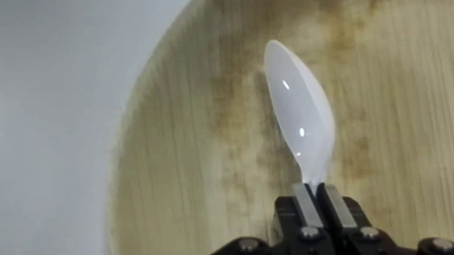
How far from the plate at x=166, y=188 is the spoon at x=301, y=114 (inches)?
2.6 in or so.
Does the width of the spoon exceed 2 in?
No
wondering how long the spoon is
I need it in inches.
2.3 in end to end.
